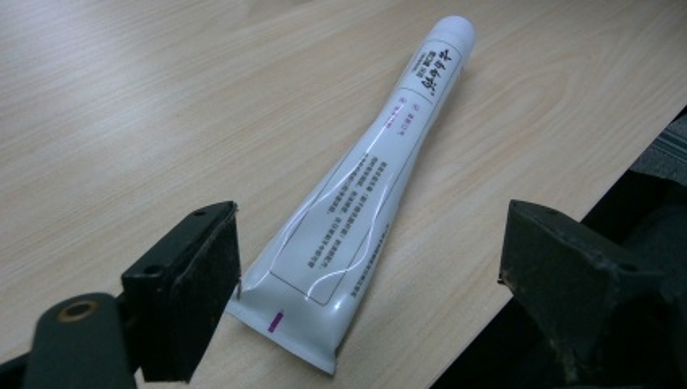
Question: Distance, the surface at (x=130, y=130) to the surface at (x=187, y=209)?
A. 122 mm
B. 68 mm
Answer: B.

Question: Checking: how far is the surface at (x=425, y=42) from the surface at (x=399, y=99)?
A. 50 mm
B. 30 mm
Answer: A.

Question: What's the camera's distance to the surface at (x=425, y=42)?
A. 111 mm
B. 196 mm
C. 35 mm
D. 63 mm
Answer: B.

